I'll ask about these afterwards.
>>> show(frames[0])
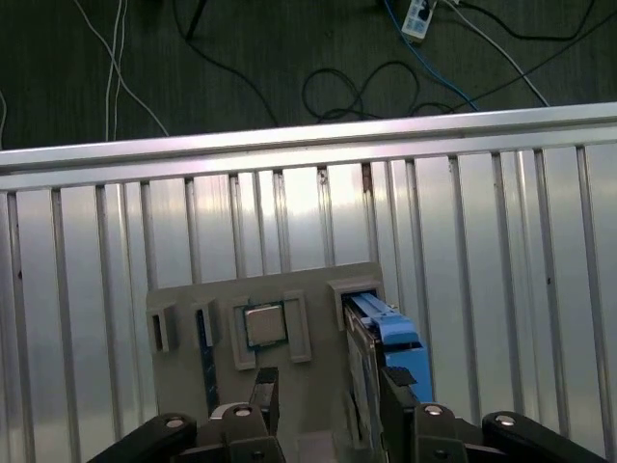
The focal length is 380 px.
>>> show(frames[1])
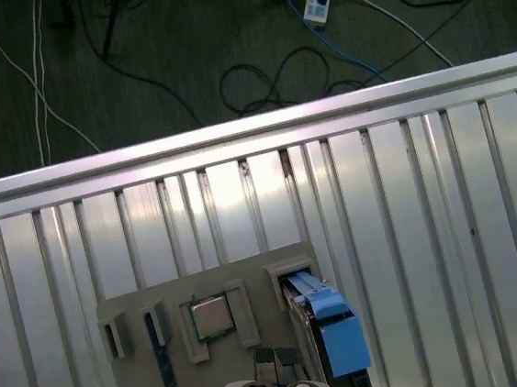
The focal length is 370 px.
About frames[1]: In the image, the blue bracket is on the right.
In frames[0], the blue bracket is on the right.
